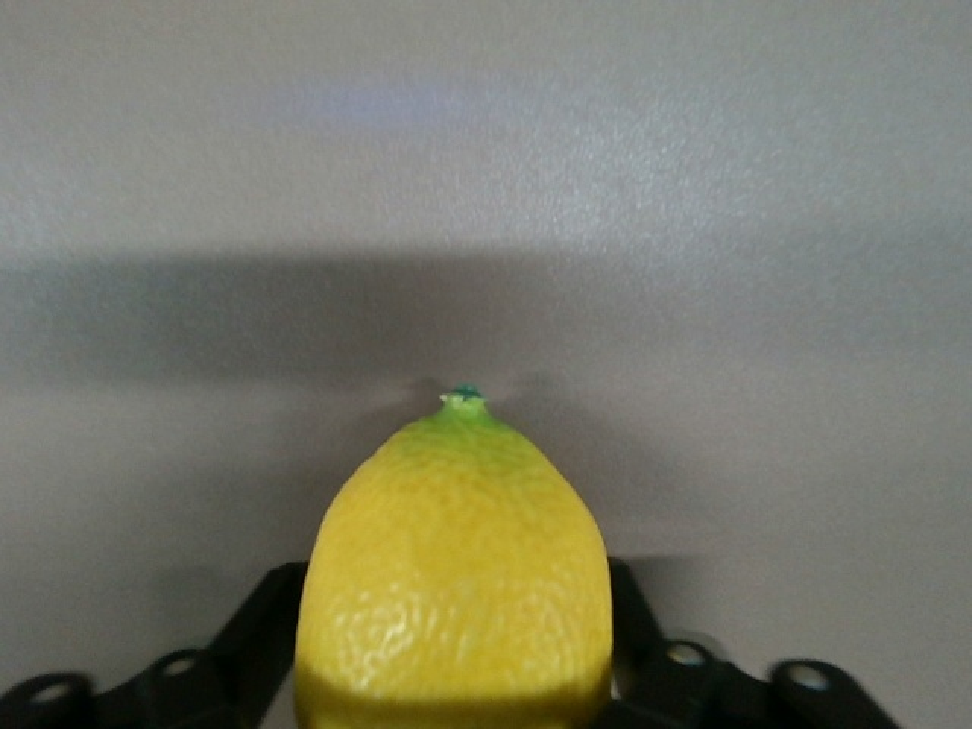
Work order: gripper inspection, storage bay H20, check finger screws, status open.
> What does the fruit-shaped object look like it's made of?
It looks like shiny molded plastic or foam, though it could be real fruit peel.
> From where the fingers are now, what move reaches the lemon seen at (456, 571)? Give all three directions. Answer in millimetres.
Right by 5 mm, up by 32 mm, back by 61 mm
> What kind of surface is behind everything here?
A plain, slightly shiny grey surface
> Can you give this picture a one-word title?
Lemon
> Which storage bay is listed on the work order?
The work order lists storage bay H20.
